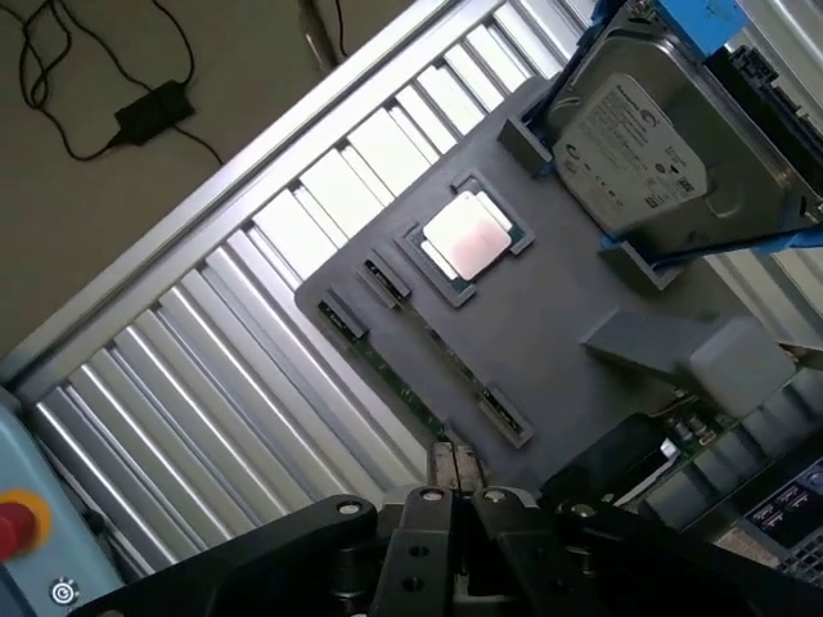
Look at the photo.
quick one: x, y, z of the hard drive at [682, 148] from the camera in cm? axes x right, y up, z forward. (10.4, 6.3, 19.2)
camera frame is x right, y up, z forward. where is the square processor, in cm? (3.5, 4.7, 29.8)
